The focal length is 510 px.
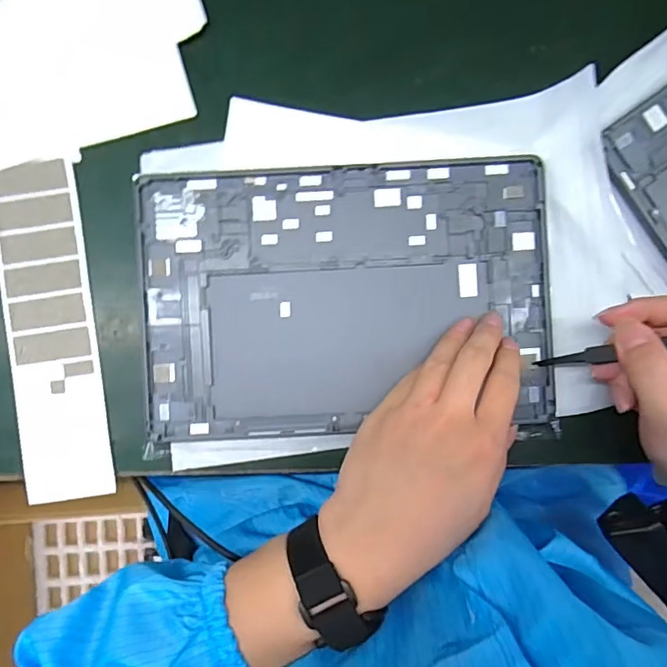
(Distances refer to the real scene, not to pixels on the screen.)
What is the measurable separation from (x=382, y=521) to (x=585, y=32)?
0.33m

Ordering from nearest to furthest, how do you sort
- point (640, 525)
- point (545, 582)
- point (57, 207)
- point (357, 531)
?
point (545, 582)
point (357, 531)
point (640, 525)
point (57, 207)

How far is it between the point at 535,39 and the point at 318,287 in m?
0.21

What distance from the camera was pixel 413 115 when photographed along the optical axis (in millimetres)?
341

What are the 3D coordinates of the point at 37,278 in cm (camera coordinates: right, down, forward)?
(-19.3, -3.5, 33.4)

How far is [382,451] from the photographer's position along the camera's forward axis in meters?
0.27

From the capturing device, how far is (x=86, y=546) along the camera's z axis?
890 millimetres

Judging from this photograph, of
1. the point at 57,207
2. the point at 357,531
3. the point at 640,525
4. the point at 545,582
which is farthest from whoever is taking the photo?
the point at 57,207

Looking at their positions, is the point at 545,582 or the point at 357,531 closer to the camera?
the point at 545,582

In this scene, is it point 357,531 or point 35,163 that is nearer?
point 357,531

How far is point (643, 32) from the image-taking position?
12.73 inches

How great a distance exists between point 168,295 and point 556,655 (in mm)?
277

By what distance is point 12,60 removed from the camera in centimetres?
34.5

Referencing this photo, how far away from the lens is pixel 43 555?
2.838ft

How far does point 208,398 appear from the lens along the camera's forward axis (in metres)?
0.32

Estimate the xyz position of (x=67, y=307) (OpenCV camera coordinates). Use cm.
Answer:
(-17.1, -1.6, 33.0)

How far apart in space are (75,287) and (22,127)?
0.362ft

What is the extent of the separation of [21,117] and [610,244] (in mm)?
381

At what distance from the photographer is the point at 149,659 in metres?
0.24

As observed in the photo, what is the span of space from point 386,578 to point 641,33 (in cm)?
35.1

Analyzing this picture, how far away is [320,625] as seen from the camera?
240 millimetres

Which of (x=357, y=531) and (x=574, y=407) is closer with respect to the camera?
(x=357, y=531)

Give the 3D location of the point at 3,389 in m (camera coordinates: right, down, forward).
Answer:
(-0.211, 0.036, 0.324)
